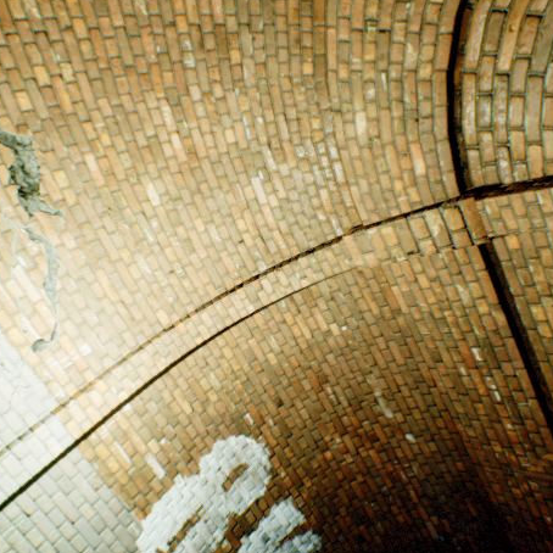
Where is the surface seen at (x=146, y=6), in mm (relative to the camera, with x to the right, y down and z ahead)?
(-988, -2028, 2945)

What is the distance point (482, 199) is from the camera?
268 cm

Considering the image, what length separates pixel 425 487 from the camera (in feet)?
15.2

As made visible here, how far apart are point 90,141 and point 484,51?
2911 mm

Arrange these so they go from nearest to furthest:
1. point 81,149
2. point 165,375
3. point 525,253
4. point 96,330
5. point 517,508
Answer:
point 525,253
point 81,149
point 96,330
point 165,375
point 517,508

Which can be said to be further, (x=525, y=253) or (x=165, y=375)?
(x=165, y=375)

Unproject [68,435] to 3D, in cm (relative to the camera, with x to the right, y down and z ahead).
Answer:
(-168, 129, 301)

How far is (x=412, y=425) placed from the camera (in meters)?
4.33

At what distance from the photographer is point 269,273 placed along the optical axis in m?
3.72

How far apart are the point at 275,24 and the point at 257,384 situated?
10.8 ft

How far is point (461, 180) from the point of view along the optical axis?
290cm

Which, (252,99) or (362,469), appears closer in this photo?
(252,99)

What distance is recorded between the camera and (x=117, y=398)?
10.8ft

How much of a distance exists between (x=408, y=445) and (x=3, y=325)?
4223 mm

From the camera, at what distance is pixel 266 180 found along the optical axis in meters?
3.61

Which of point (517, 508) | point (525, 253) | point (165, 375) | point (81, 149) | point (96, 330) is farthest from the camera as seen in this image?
point (517, 508)

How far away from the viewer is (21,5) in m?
2.67

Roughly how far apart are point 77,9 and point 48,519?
155 inches

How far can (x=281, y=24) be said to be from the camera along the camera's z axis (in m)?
2.99

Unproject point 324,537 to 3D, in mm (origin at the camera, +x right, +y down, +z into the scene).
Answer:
(566, 3165, 4661)

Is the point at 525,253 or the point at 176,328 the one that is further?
the point at 176,328

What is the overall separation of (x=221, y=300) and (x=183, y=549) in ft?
8.15

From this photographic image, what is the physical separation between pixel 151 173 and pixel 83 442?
8.05 ft
